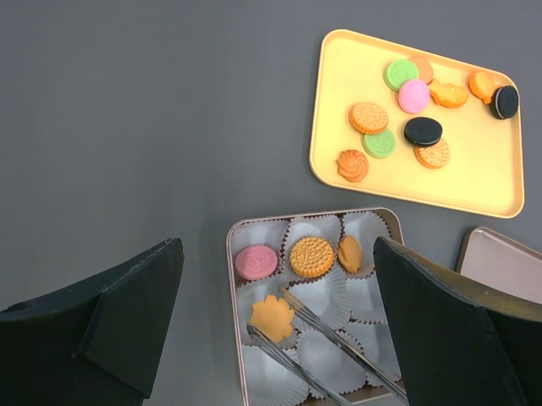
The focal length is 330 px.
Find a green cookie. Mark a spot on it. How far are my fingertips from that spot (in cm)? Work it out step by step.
Where the fingertips would meet: at (277, 246), depth ≈ 14.9 cm
Green cookie: at (381, 144), depth ≈ 42.1 cm
Ahead = object depth - fingertip depth = 42.1 - 14.9 = 27.2 cm
Right of the fingertips ≈ 13.5 cm
Down from the fingertips ≈ -9.5 cm
Distance = √(ahead² + right² + down²) = √(27.2² + 13.5² + (-9.5)²) = 31.8 cm
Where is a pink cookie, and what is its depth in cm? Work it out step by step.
Location: (415, 90)
Edges: (414, 79), (414, 112)
Span in pixels = 112 - 79 = 33 px
Actual span ≈ 4.4 cm
Depth = focal length · actual span / span in pixels = 330 · 4.4 / 33 = 44.0 cm
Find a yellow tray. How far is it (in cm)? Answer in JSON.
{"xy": [480, 181], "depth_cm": 44.9}
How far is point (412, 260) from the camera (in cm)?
11.0
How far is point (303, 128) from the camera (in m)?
0.411
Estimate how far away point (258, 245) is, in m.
0.358
